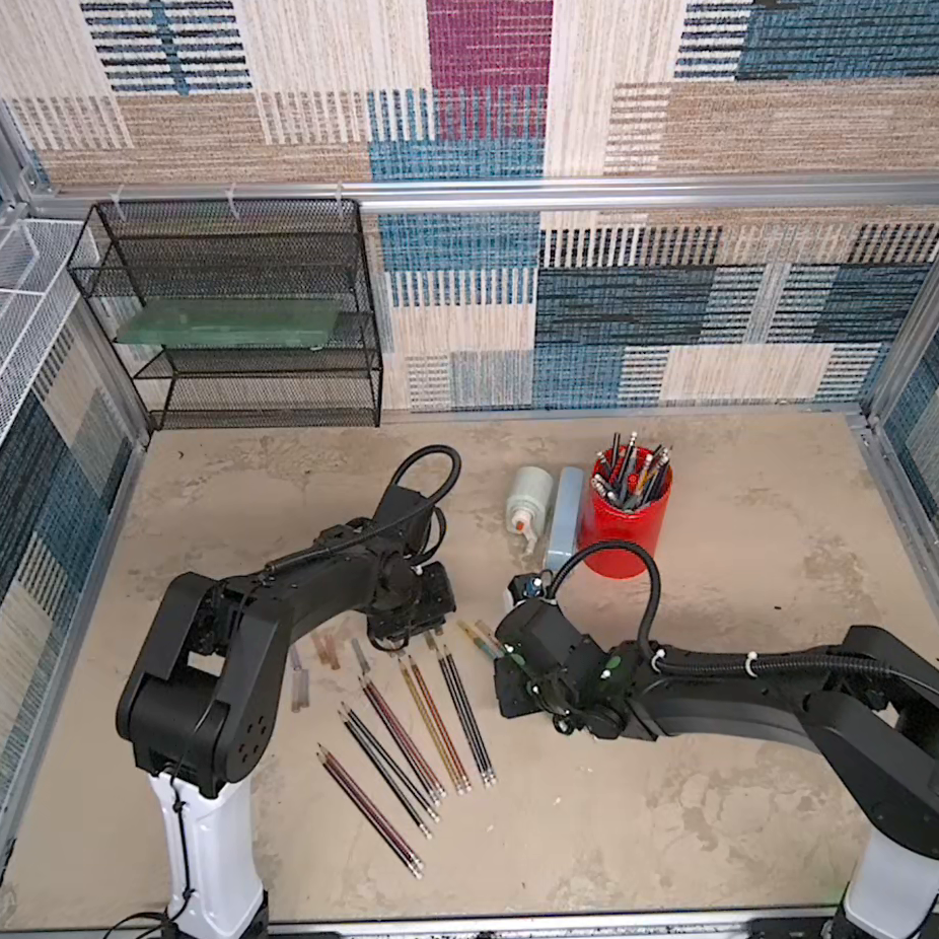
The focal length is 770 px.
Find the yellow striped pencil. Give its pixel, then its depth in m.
(406, 670), 0.956 m
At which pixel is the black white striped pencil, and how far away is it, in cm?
(355, 734), 90.1 cm
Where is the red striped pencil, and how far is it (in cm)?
(344, 773), 87.2 cm
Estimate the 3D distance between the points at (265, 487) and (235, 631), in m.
0.619
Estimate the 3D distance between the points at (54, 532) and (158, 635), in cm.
59.5
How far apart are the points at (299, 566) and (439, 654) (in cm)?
36.7
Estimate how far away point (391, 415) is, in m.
1.269
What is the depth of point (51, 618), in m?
1.017
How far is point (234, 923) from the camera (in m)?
0.633
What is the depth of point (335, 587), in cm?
65.4
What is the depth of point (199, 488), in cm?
115.5
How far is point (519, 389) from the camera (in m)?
1.244
